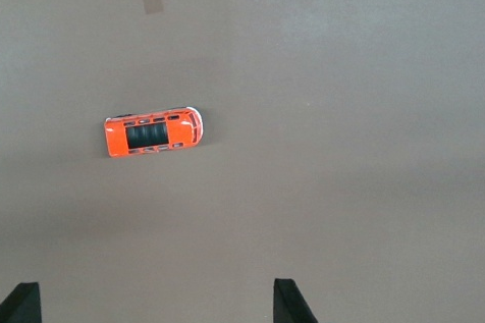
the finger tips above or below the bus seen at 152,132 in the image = Below.
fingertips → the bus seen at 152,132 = 13 in.
